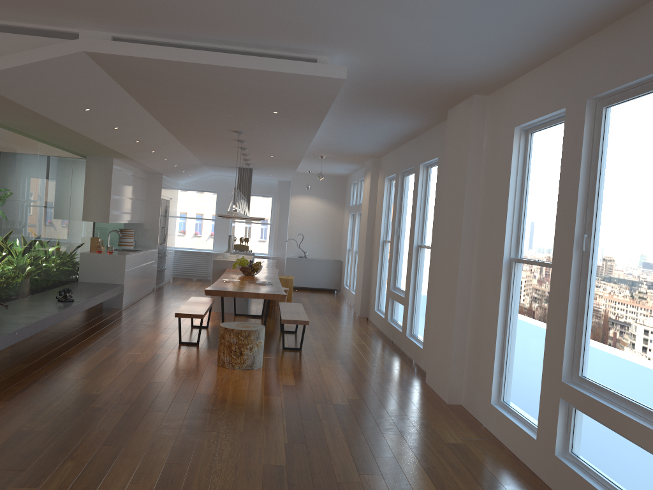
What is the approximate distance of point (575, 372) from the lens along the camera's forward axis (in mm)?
3345

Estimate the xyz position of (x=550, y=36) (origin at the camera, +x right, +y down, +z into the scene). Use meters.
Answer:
(1.34, -1.25, 3.38)

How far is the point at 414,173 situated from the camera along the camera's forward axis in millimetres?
7177

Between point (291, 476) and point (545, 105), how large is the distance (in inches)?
114

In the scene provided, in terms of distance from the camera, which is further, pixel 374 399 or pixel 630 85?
pixel 374 399

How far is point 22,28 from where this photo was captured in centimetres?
394

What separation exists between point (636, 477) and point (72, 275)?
7.64 m

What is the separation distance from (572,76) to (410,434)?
2.68 meters

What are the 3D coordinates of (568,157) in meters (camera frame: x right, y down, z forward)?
(1.49, -0.54, 3.49)

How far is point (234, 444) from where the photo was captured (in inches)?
146

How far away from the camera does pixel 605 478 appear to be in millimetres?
3013

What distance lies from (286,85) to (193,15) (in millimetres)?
991

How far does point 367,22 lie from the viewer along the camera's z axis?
3384 mm

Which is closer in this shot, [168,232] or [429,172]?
[429,172]

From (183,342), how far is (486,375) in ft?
11.7

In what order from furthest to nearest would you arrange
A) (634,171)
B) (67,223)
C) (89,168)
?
(89,168)
(67,223)
(634,171)

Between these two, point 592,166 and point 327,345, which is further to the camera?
point 327,345

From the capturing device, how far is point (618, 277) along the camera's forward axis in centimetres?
303

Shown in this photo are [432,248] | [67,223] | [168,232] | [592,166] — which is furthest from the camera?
[168,232]

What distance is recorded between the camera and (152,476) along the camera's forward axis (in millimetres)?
3155

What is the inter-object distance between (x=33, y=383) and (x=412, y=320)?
4.19 meters

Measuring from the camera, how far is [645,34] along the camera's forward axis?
2838 millimetres

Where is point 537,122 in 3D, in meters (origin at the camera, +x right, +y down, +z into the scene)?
(1.51, -0.88, 4.04)
